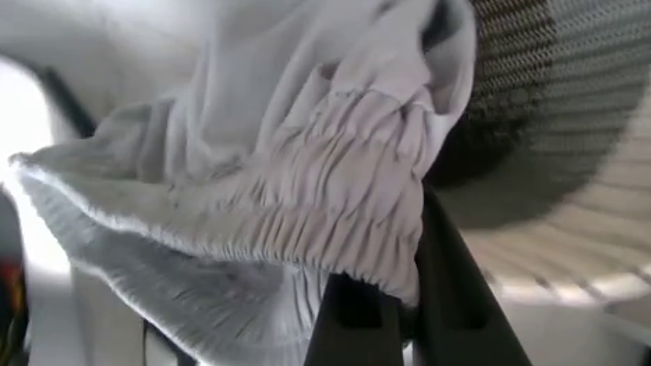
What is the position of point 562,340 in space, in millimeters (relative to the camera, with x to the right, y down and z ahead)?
(533, 354, 960)

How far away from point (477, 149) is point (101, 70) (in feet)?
1.67

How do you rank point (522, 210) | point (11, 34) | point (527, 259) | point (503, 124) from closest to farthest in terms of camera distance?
point (527, 259) < point (522, 210) < point (11, 34) < point (503, 124)

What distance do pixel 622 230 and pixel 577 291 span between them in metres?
0.11

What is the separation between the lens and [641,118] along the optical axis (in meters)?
0.45

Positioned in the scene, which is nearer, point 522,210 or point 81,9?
point 522,210

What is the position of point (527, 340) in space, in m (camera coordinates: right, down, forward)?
(0.430, 0.334, 0.914)

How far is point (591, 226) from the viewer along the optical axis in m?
0.37

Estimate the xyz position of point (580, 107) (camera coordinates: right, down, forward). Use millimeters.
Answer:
(314, -93, 535)

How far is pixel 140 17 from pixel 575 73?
56.3 cm

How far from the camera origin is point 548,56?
24.39 inches

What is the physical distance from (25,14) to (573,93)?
66.9 centimetres

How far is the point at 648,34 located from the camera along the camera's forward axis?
0.49m

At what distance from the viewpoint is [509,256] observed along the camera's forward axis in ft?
1.08

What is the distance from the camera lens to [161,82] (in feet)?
1.98

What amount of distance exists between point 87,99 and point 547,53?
0.62 meters

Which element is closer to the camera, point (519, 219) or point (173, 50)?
point (519, 219)

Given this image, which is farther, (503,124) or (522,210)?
(503,124)

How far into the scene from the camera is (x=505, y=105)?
65.6 cm

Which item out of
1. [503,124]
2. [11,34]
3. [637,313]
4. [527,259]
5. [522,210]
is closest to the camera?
[527,259]

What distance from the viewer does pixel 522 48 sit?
0.65 metres

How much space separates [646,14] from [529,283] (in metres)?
0.41

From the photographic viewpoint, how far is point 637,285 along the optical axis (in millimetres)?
288
